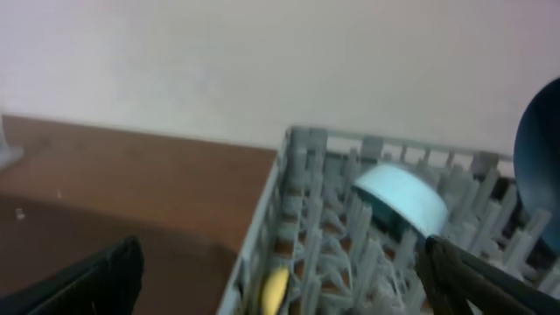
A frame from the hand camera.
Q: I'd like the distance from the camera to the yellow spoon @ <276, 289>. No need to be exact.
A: 267 mm
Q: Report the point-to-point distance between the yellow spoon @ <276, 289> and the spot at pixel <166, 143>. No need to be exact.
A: 446 mm
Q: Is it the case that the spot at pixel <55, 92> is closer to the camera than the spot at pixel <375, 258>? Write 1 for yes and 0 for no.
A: 0
